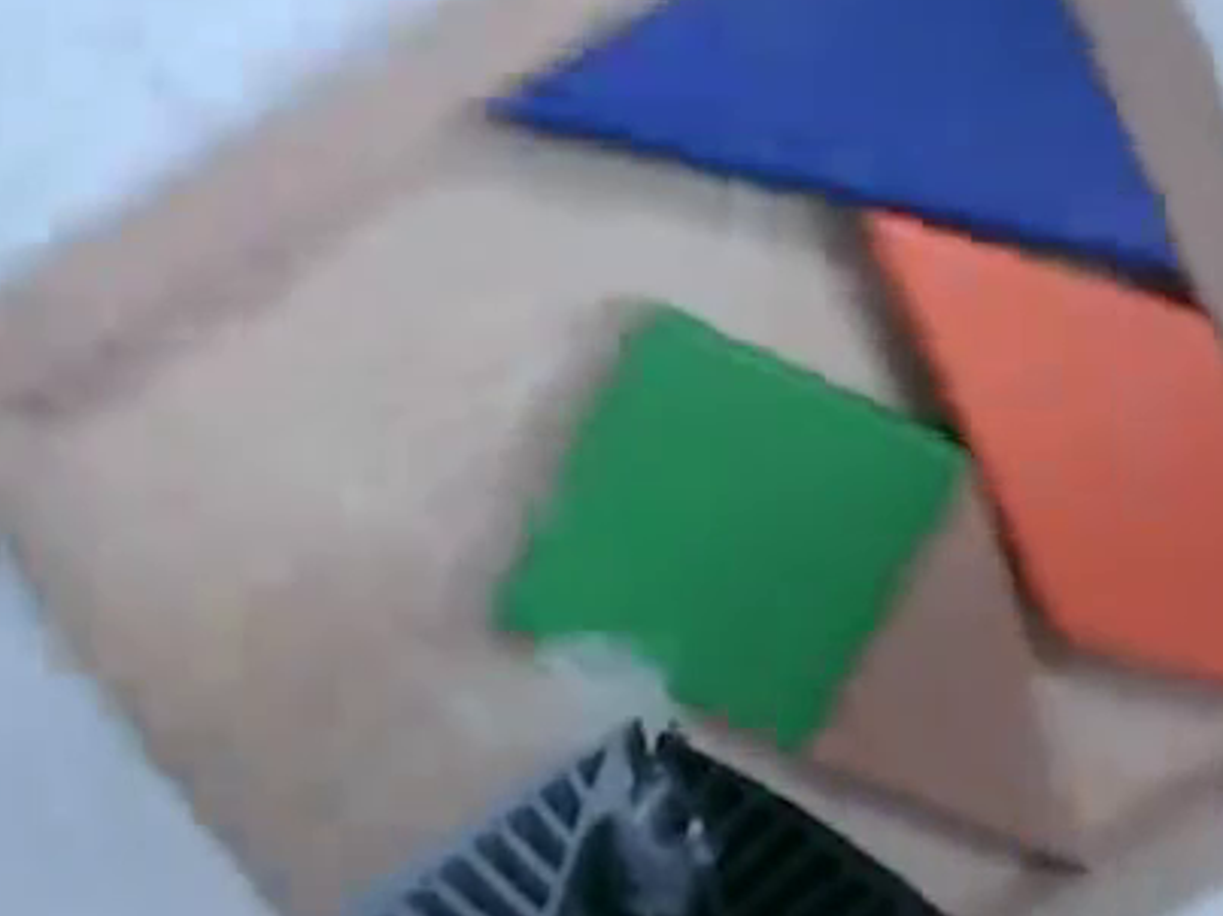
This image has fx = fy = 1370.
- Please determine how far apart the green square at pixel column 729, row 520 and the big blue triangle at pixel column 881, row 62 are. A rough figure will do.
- Just about 2 inches.
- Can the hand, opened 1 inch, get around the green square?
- no
